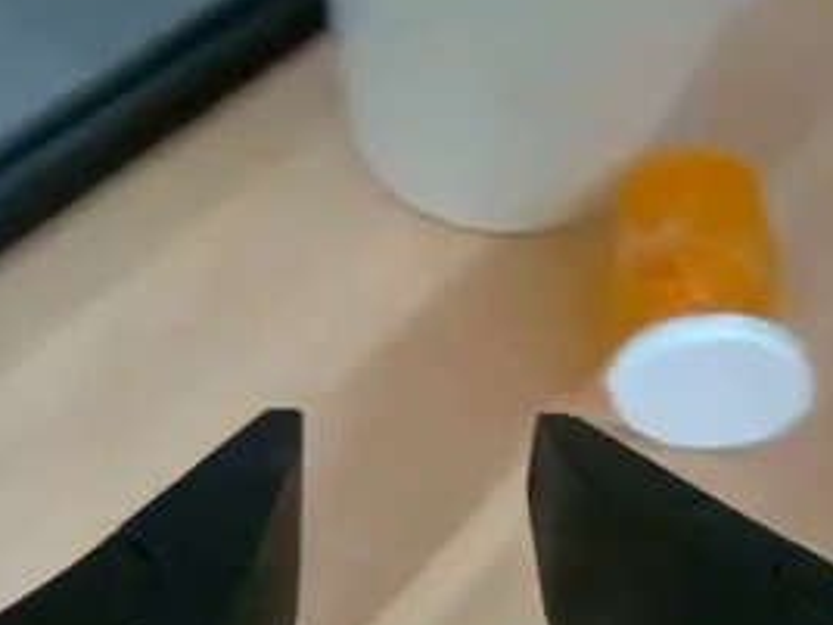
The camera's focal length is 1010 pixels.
estimated width of the orange bottle	41 mm
the orange bottle length estimate	77 mm
